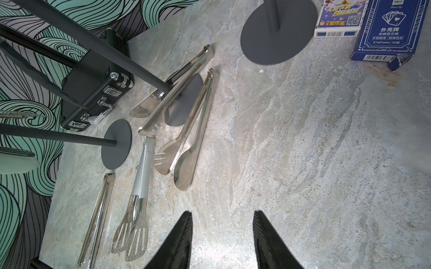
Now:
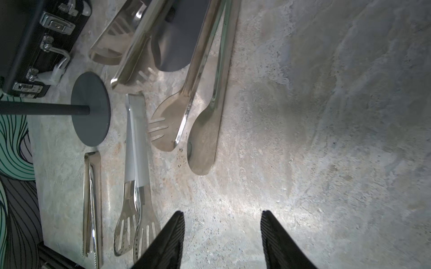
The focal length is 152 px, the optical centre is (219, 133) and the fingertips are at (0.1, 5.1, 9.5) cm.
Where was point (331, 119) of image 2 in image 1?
[251, 161]
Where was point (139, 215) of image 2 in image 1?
[134, 223]
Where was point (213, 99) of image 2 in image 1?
[193, 144]
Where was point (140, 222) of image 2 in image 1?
[134, 229]
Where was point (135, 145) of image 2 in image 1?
[143, 169]
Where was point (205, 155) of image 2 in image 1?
[187, 179]
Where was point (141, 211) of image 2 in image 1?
[137, 219]
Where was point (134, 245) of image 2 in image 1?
[126, 248]
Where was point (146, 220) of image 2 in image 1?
[138, 227]
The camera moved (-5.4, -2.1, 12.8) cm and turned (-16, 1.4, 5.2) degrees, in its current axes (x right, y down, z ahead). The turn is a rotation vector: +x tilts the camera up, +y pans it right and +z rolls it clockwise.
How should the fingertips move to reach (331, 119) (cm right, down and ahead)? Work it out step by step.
Match in image 1: (251, 161)
Lens distortion: small
With the camera's turn undone = (251, 161) rotated by (16, -1.4, -5.2) degrees = (247, 115)
Shift in x = 247 - 331 = -84 px
Pixels from centre = 247 - 219 = 28 px
Depth = (focal length * move right - pixels from centre * move ahead) / shift = (152 * (-5.4) - 28 * 12.8) / (-84) = (-820.8 - 358.4) / (-84) = -1179.2 / (-84) = 14.0 cm
Right of the camera: about 10.3 cm
Down from the camera: about -1.1 cm
Offset = (right, down, depth) - fingertips = (10.3, -1.1, 14.0) - (0.1, 5.1, 9.5) = (10.2, -6.2, 4.5) cm
Is that point where the fingertips would close? no
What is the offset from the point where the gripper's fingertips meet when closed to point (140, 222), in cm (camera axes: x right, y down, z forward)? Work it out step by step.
Match in image 1: (134, 229)
Lens distortion: small
With the camera's turn undone = (134, 229) rotated by (16, -1.4, -5.2) degrees = (146, 184)
Shift in y = 184 - 222 = -38 px
Pixels from centre = 184 - 133 = 51 px
Depth = (focal length * move down - pixels from centre * move ahead) / shift = (152 * (-2.1) - 51 * 12.8) / (-38) = (-319.2 - 652.8) / (-38) = -972 / (-38) = 25.6 cm
Right of the camera: about -13.4 cm
Down from the camera: about 14.1 cm
Offset = (right, down, depth) - fingertips = (-13.4, 14.1, 25.6) - (0.1, 5.1, 9.5) = (-13.5, 9.0, 16.1) cm
Is that point where the fingertips would close? no
